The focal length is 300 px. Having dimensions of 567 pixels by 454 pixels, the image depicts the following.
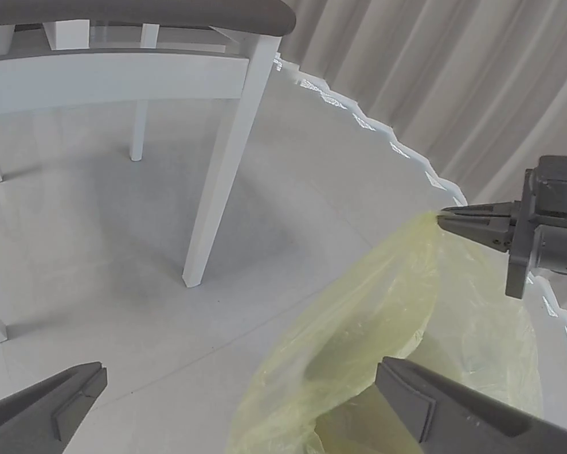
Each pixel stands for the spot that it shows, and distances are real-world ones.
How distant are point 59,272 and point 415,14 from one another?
61.14 inches

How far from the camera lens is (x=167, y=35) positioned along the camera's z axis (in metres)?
1.420

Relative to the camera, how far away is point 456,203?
4.072ft

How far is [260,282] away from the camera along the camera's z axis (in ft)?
1.904

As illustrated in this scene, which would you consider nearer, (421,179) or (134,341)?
(134,341)

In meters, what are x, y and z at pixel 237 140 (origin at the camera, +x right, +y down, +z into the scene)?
(-0.049, -0.094, 0.317)

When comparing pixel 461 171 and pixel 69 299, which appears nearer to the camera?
pixel 69 299

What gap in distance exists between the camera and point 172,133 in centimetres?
80.3

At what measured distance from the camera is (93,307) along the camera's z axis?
1.349ft

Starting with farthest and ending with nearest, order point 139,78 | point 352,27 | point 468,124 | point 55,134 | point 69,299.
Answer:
1. point 352,27
2. point 468,124
3. point 55,134
4. point 69,299
5. point 139,78

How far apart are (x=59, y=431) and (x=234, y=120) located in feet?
0.959

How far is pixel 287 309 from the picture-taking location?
56.3 cm

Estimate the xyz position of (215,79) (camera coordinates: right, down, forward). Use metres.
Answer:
(-0.058, -0.133, 0.246)

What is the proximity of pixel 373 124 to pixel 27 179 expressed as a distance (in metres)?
1.432

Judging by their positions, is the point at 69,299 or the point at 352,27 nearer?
the point at 69,299

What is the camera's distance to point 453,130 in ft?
3.978

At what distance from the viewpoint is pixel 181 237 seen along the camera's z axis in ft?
1.892

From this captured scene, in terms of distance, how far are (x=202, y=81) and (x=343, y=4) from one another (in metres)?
1.521

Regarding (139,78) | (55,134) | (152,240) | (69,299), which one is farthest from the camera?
(55,134)

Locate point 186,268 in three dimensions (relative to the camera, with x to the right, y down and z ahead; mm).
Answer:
(-166, 73, 492)

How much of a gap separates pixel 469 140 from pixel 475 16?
50.3 cm

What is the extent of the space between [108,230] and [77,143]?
316 millimetres

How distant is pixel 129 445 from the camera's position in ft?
1.017
